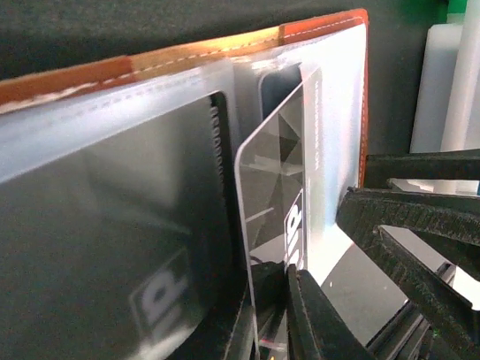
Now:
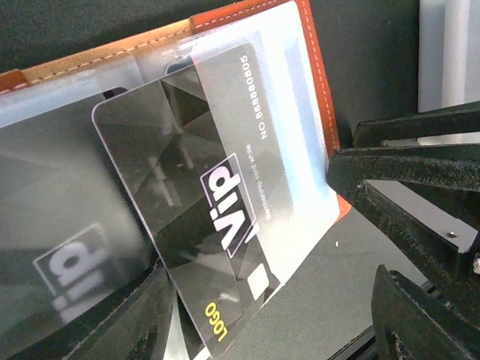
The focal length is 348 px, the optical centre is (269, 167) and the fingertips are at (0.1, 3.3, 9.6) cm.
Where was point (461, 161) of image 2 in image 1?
out of view
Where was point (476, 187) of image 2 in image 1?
out of view
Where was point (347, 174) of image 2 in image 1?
[363, 217]
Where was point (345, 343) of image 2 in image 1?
out of view
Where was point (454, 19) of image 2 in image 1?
[466, 66]
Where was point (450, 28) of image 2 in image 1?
[461, 75]
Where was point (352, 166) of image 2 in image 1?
[370, 209]
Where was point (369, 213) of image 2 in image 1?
[382, 261]
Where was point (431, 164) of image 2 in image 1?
[466, 220]
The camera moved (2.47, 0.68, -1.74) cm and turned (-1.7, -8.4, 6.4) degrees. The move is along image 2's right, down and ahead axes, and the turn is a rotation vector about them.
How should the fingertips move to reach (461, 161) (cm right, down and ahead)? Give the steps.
In image 1: out of view, so can't triangulate
Depth by eye ≈ 10.8 cm
Right of the camera = (x - centre x) · depth / focal length = (461 - 269) · 10.8 / 348 = 6.0 cm
Down from the camera = (y - centre y) · depth / focal length = (161 - 167) · 10.8 / 348 = -0.2 cm
From the fingertips = (right, down, depth) - fingertips = (6.0, -0.2, 10.8) - (0.1, 3.3, 9.6) = (5.9, -3.5, 1.2) cm
Would closing now pinch that exact spot? no
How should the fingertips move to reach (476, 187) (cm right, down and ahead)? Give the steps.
In image 1: out of view, so can't triangulate
Depth by eye ≈ 10.6 cm
Right of the camera = (x - centre x) · depth / focal length = (476 - 269) · 10.6 / 348 = 6.3 cm
Down from the camera = (y - centre y) · depth / focal length = (187 - 167) · 10.6 / 348 = 0.6 cm
From the fingertips = (right, down, depth) - fingertips = (6.3, 0.6, 10.6) - (0.1, 3.3, 9.6) = (6.2, -2.7, 1.0) cm
Would closing now pinch that exact spot? no
